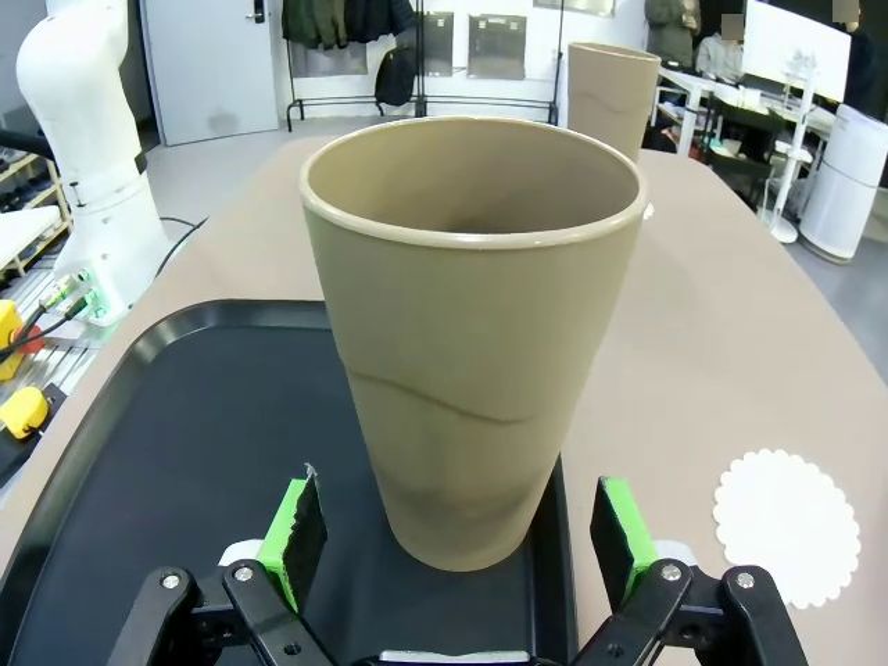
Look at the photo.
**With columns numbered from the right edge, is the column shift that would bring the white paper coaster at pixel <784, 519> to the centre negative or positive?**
positive

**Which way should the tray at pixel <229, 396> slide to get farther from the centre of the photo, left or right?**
left

